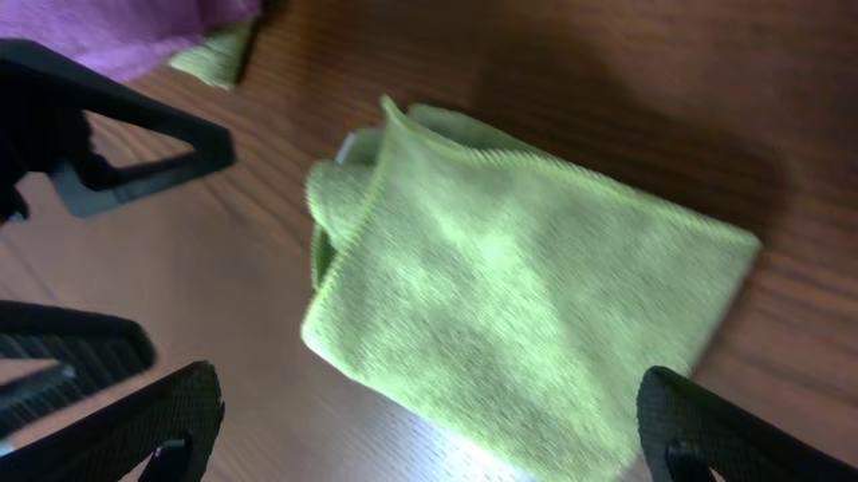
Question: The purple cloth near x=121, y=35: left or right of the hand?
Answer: Relative to the gripper, the purple cloth near x=121, y=35 is on the left.

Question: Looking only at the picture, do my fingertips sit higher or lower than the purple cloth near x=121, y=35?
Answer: The fingertips are lower in the picture.

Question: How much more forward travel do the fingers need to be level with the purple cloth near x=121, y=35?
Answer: To be level with the purple cloth near x=121, y=35, the gripper must still advance 18.8 cm.

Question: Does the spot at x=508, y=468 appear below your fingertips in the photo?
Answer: Yes.

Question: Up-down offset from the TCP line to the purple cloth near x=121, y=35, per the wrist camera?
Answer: To bring the jaws onto the purple cloth near x=121, y=35 vertically in the wrist view, the gripper should travel 7.5 cm up.

